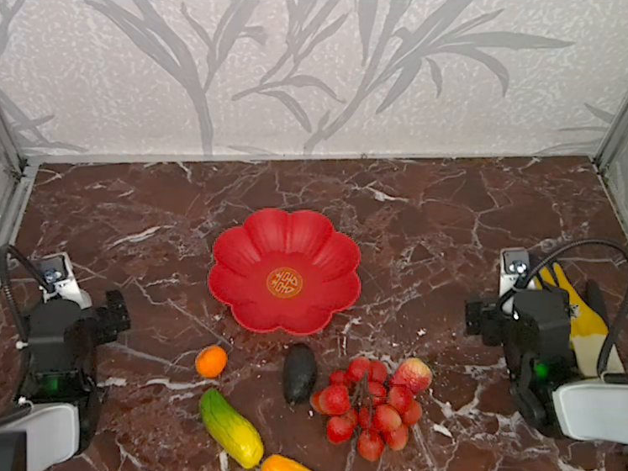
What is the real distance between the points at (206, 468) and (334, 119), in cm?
68.0
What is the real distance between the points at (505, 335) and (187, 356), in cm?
47.2
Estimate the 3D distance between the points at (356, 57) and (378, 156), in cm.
24.2
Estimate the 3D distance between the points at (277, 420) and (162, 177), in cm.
54.1
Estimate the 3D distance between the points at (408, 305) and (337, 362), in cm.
16.3
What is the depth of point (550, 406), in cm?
69.0
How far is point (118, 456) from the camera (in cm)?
87.2
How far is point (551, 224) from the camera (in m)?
1.15
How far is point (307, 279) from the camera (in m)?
1.06
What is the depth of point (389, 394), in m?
0.86
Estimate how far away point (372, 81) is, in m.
1.15
